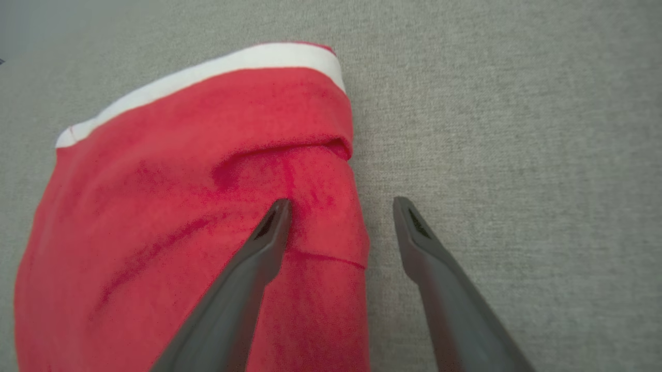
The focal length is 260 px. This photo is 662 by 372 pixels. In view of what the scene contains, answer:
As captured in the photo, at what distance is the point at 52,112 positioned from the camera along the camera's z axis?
207 millimetres

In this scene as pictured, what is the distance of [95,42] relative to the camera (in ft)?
0.741

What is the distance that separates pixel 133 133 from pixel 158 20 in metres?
0.155

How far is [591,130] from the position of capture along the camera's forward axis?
0.334ft

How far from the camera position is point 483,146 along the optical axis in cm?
11.0

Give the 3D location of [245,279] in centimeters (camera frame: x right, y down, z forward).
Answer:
(-2.3, 2.6, 6.9)

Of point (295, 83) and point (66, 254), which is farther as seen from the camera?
point (66, 254)

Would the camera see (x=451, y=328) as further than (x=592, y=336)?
No

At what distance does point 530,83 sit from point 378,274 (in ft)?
0.360

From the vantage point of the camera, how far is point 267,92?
103 millimetres

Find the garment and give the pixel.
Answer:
[181, 206]

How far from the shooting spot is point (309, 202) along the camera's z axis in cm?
10.1

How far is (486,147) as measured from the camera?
0.360 feet

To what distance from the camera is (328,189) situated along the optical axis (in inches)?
3.89

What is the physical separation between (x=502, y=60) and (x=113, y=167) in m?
0.191

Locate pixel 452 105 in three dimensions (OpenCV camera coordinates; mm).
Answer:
(57, -37, 119)

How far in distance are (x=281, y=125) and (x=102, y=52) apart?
0.776 feet
